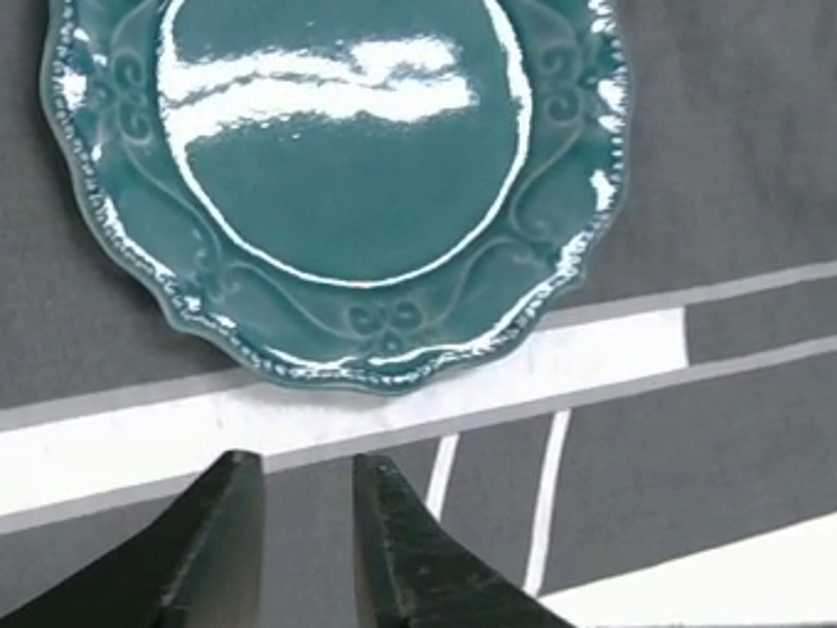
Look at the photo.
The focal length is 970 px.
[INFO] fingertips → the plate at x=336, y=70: 8.5 inches.
